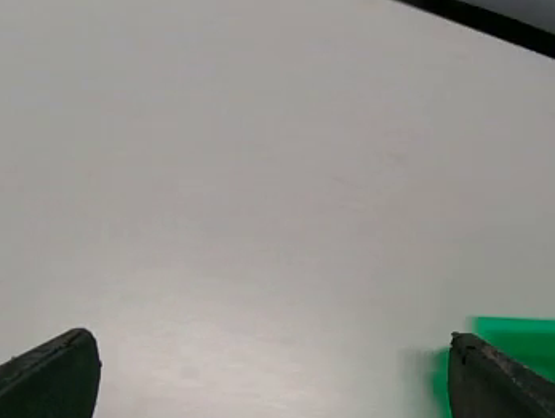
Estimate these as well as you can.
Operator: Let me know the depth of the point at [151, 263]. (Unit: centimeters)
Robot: Estimated at 46.8 centimeters.
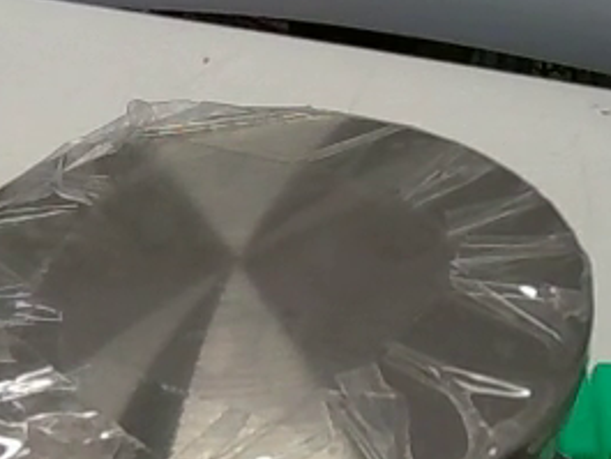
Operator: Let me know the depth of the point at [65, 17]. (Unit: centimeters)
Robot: Estimated at 58.4 centimeters.
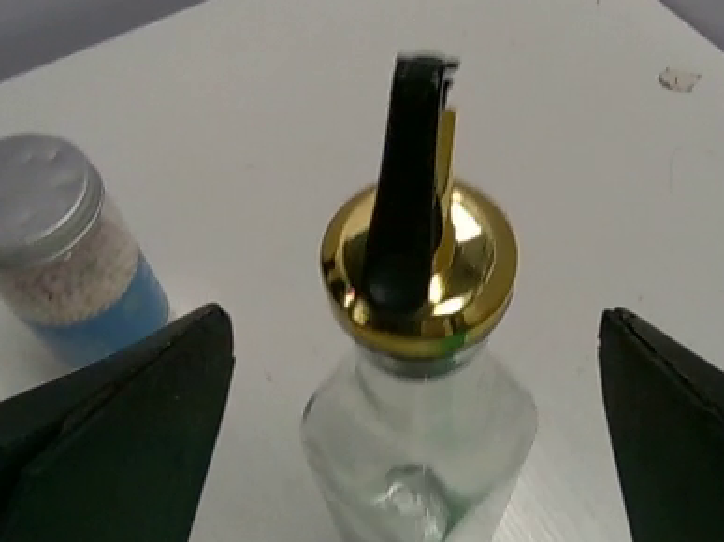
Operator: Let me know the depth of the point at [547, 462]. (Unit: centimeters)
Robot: Estimated at 37.3 centimeters.
